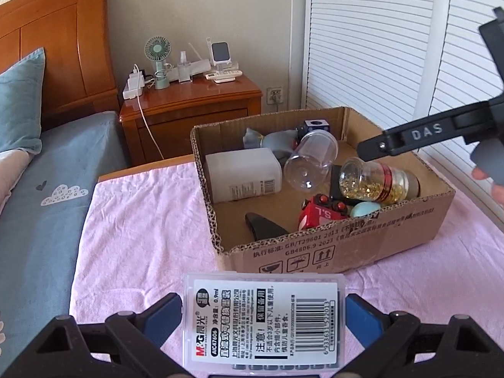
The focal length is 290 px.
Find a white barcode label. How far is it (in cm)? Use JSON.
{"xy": [265, 323], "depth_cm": 13.6}
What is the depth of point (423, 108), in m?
0.603
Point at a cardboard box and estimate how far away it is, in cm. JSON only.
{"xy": [344, 252], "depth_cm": 25.2}
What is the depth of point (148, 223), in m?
0.341
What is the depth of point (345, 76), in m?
0.950
